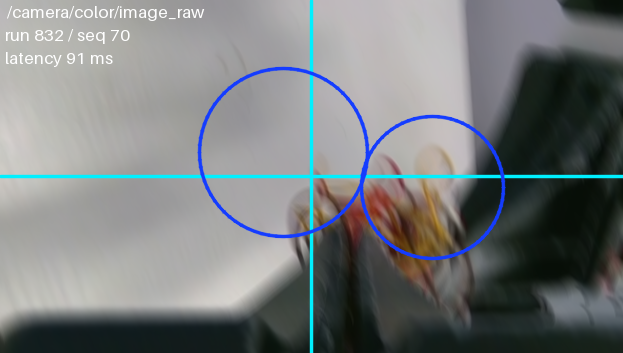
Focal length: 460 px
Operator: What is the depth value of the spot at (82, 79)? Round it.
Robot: 0.22 meters
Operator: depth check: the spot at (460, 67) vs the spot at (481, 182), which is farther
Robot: the spot at (460, 67)
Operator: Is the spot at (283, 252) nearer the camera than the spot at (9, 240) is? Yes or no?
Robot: no
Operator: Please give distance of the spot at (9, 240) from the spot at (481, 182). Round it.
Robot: 0.21 meters
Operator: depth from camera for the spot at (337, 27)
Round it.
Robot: 0.40 meters
